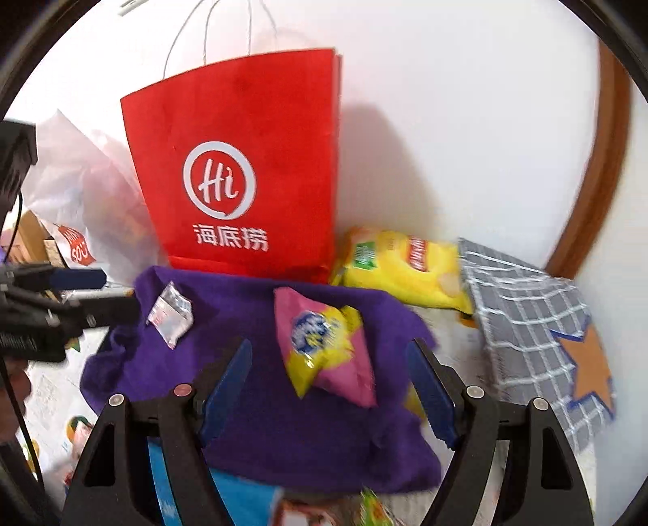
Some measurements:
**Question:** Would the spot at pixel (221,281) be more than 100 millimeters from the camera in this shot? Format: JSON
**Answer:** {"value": true}

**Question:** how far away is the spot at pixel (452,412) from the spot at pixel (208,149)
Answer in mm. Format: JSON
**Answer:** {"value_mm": 248}

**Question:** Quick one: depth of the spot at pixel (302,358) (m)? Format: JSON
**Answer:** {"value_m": 0.19}

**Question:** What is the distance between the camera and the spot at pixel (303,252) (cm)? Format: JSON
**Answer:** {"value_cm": 25}

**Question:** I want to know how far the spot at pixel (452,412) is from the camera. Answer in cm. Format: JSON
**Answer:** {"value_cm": 6}

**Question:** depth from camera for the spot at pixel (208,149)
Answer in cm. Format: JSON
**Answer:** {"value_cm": 19}

